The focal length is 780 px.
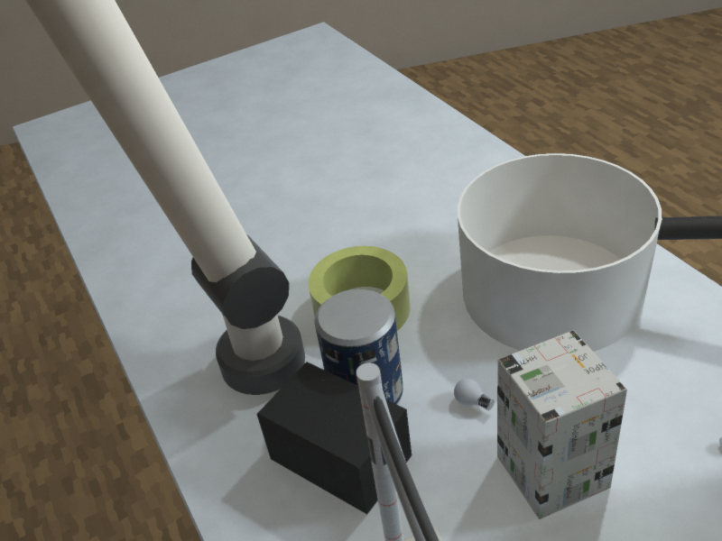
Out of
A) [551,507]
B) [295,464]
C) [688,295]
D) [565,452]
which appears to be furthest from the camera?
[688,295]

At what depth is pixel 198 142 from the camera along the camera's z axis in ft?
3.926

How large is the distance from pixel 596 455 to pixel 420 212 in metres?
0.448

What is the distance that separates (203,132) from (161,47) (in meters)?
1.740

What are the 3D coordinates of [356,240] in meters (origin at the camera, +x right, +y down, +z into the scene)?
(-0.006, -0.038, 0.973)

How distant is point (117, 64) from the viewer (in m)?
0.554

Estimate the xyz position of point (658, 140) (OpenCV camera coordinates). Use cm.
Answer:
(93.5, -41.0, 246.4)

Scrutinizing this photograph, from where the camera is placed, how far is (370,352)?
69.7cm

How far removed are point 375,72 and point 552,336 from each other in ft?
2.242

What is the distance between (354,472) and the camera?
0.645 meters

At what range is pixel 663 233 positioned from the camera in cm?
75.6

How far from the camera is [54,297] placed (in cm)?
220.5

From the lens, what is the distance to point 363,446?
0.652m

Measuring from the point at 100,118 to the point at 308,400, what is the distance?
79.7cm

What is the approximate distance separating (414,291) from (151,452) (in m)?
1.083

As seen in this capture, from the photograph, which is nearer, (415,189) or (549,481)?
(549,481)

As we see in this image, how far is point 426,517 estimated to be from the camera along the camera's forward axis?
44.5cm

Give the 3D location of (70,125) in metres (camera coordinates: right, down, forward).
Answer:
(-0.475, -0.237, 1.284)

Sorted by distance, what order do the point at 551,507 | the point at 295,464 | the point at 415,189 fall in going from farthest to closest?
the point at 415,189 → the point at 295,464 → the point at 551,507

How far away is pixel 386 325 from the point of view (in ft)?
2.296

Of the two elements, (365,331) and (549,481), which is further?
(365,331)

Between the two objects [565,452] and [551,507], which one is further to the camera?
[551,507]

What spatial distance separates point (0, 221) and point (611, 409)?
7.776ft
